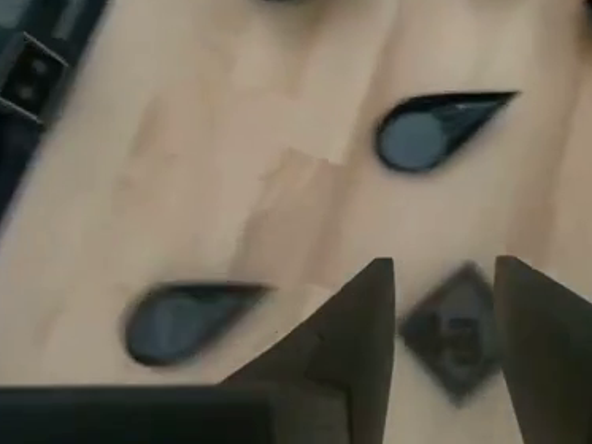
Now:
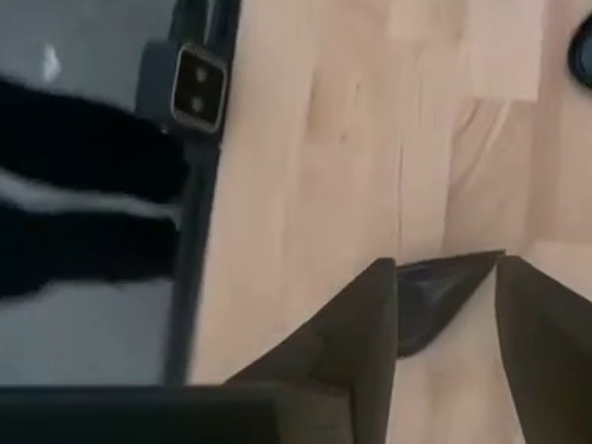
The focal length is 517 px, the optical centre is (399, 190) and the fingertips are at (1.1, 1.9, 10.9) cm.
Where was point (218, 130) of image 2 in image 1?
[42, 121]
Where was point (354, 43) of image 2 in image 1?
[200, 78]
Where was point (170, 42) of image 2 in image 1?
[17, 28]
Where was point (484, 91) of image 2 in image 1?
[300, 145]
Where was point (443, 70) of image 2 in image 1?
[271, 119]
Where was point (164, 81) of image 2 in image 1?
out of view
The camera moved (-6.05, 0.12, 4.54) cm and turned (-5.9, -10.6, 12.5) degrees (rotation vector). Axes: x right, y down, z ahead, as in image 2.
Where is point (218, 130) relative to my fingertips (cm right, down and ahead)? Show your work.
In image 1: (42, 121)
Lens distortion: small
Without the rotation = (42, 121) rotated by (5.9, 10.6, -12.5) degrees = (154, 139)
Parallax in x = 154 - 218 = -64 px
Pixels from centre = 154 - 399 = -245 px
Depth = (focal length * move right - pixels from centre * move ahead) / parallax = (517 * (-6.05) - (-245) * 4.54) / (-64) = (-3127.85 - (-1112.3)) / (-64) = -2015.55 / (-64) = 31.5 cm
Right of the camera = (x - centre x) * depth / focal length = (218 - 399) * 31.5 / 517 = -11.0 cm
Down from the camera = (y - centre y) * depth / focal length = (130 - 190) * 31.5 / 517 = -3.7 cm
Offset = (right, down, depth) - fingertips = (-11.0, -3.7, 31.5) - (1.1, 1.9, 10.9) = (-12.1, -5.6, 20.6) cm
If I closed now, would that point be between the fingertips? no
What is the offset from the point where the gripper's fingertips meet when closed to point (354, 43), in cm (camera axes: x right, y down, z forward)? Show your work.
In image 1: (200, 78)
Lens distortion: small
Without the rotation = (200, 78) rotated by (5.9, 10.6, -12.5) degrees = (276, 64)
Parallax in x = 276 - 354 = -78 px
Pixels from centre = 276 - 399 = -123 px
Depth = (focal length * move right - pixels from centre * move ahead) / parallax = (517 * (-6.05) - (-123) * 4.54) / (-78) = (-3127.85 - (-558.42)) / (-78) = -2569.43 / (-78) = 32.9 cm
Right of the camera = (x - centre x) * depth / focal length = (354 - 399) * 32.9 / 517 = -2.9 cm
Down from the camera = (y - centre y) * depth / focal length = (43 - 190) * 32.9 / 517 = -9.4 cm
Offset = (right, down, depth) - fingertips = (-2.9, -9.4, 32.9) - (1.1, 1.9, 10.9) = (-4.0, -11.3, 22.0) cm
If I closed now, would that point be between the fingertips? no
